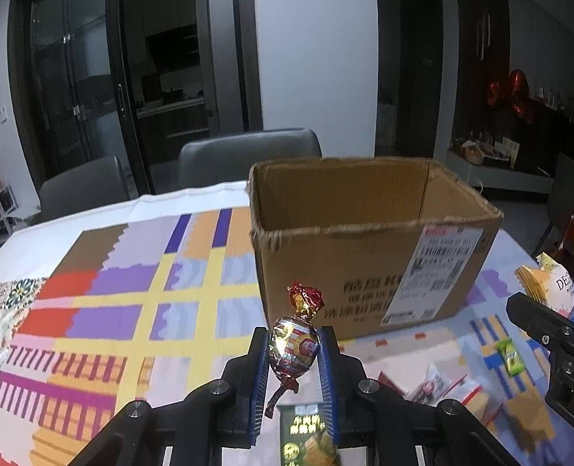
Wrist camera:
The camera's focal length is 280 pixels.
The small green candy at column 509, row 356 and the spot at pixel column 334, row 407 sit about 30.3 cm from each other.
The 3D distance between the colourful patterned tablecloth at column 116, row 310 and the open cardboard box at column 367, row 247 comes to 35.0 cm.
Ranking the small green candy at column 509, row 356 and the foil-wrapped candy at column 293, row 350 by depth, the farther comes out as the small green candy.
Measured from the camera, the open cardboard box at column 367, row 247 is 20.5 cm away.
